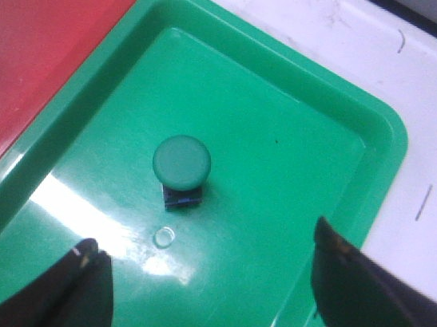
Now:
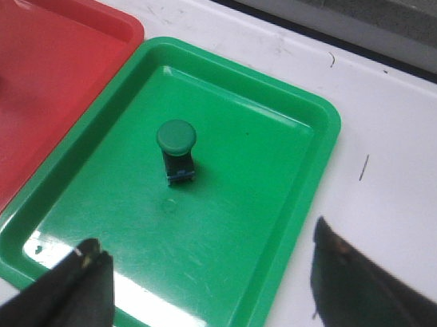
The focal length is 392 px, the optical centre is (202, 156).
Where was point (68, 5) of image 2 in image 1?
out of view
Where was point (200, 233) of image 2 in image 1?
[201, 280]
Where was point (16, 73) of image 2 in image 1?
out of view
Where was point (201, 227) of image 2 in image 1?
[203, 272]
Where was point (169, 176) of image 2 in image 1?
[167, 203]
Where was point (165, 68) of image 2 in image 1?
[175, 31]
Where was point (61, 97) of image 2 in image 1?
[28, 61]
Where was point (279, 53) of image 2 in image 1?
[331, 23]
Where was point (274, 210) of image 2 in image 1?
[300, 256]
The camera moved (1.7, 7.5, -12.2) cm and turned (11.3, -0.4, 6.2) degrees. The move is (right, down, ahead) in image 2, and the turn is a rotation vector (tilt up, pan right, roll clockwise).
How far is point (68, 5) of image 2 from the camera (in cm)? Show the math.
Match in image 1: out of view, so can't triangulate
Depth by eye ≈ 53.0 cm
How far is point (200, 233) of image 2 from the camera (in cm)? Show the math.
Match in image 1: (201, 280)
Lens distortion: small
With the camera's turn undone = (201, 280) rotated by (-11.3, 0.4, -6.2) degrees = (223, 371)
Parallax in y = 371 − 233 = 138 px
Pixels from centre = 371 − 156 = 215 px
Depth = (focal length × move down − pixels from centre × move ahead) / parallax = (392 × 7.5 − 215 × (-12.2)) / 138 = (2940 − (-2623)) / 138 = 5563 / 138 = 40.3 cm
